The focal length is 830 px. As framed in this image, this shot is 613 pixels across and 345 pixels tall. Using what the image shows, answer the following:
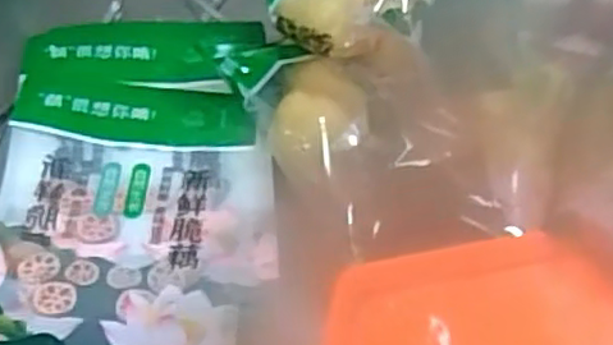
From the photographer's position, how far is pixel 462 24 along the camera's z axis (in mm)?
629

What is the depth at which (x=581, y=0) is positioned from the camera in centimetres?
77.8

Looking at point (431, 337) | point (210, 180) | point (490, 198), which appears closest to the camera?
point (431, 337)

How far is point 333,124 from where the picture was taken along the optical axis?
644 millimetres

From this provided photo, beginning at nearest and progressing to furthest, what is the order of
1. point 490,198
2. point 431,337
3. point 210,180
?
point 431,337
point 490,198
point 210,180

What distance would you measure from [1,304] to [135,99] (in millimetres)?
219

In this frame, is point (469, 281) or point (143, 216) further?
point (143, 216)

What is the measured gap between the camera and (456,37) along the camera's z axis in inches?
24.87

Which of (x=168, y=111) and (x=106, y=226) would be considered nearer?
(x=106, y=226)

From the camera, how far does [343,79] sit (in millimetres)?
667

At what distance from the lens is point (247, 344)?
0.543 meters

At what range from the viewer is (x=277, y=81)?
68.8cm

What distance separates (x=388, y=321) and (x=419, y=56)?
25.3 cm

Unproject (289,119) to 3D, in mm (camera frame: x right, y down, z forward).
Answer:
(-13, -42, 661)

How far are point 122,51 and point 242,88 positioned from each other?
12.3 cm

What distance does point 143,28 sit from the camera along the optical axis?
0.746 metres

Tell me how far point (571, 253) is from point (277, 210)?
0.222m

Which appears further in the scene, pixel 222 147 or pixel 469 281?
pixel 222 147

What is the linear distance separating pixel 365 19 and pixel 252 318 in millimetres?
232

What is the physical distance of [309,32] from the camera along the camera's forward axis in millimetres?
655

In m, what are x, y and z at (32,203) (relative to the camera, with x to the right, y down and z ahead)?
(-0.202, 0.023, 0.610)

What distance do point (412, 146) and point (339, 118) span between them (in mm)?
64

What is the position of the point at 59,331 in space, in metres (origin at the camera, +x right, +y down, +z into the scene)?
(-0.161, 0.104, 0.539)
